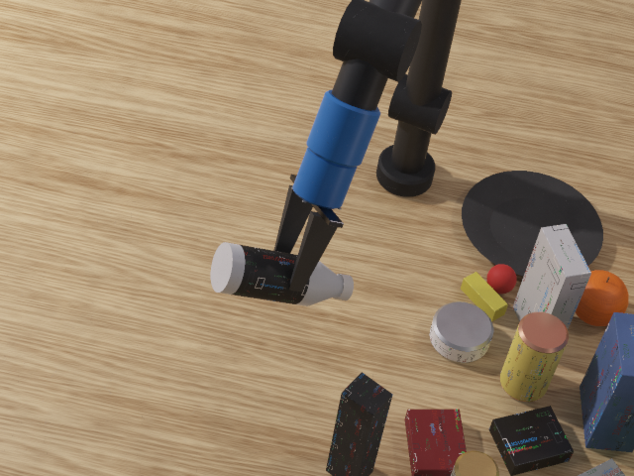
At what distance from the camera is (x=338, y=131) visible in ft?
4.262

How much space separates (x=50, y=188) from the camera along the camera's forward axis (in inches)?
72.07

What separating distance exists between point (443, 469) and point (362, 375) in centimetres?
19.9

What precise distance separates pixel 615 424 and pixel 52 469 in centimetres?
71.5

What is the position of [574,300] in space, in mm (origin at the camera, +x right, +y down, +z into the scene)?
(341, 83, 1634)

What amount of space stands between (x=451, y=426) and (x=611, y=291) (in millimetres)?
314

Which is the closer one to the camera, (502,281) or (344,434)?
(344,434)

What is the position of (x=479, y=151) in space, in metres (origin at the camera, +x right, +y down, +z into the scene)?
(0.261, -0.139, 1.971)

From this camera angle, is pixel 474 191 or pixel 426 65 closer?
pixel 426 65

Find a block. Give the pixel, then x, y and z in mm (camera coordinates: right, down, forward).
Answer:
[483, 296], at (236, 82, 1745)

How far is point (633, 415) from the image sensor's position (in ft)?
5.123

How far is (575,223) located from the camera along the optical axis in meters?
1.878

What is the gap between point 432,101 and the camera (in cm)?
176.2

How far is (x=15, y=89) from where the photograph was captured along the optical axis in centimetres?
195.9

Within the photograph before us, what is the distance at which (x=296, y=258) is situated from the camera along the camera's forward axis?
1.381m

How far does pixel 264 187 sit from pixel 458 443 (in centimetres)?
52.0

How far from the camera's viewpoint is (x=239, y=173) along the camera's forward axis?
1889 millimetres

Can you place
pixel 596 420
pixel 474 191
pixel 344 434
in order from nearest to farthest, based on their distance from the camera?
pixel 344 434
pixel 596 420
pixel 474 191
